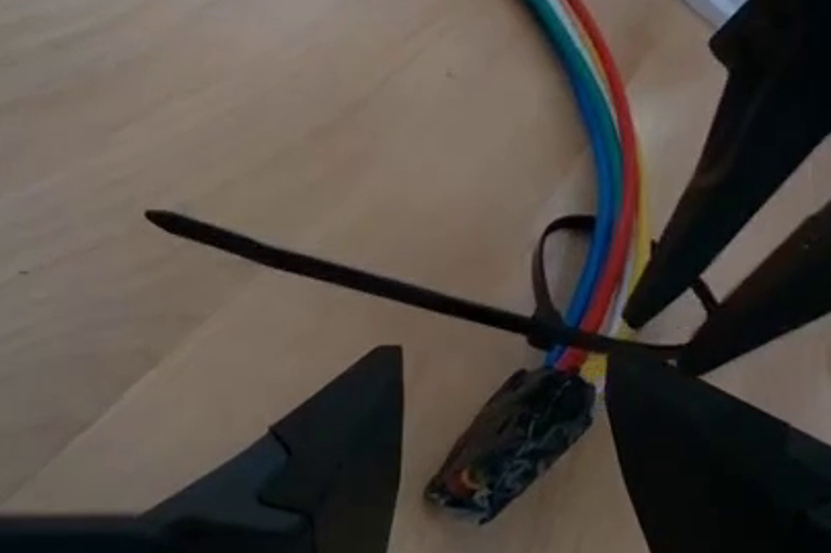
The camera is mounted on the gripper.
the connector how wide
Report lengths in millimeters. 19 mm wide.
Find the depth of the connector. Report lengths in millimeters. I'd say 134 mm.
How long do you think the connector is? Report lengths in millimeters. I'd say 42 mm.
